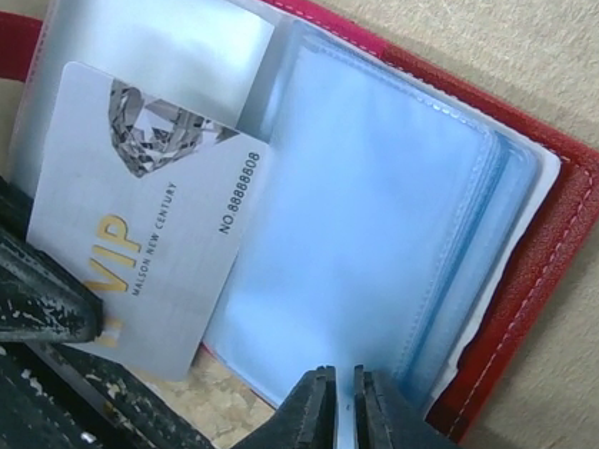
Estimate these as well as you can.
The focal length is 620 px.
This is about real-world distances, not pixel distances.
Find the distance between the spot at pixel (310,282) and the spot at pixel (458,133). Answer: 5.3 centimetres.
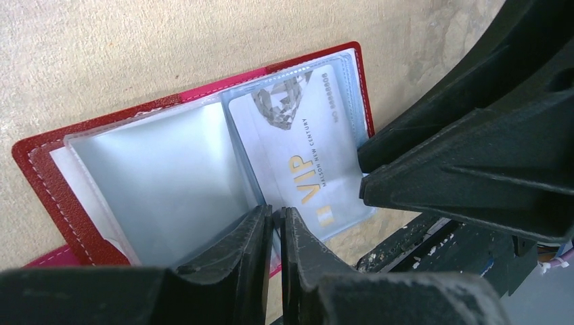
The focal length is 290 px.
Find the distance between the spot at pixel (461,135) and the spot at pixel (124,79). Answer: 13.4 centimetres.
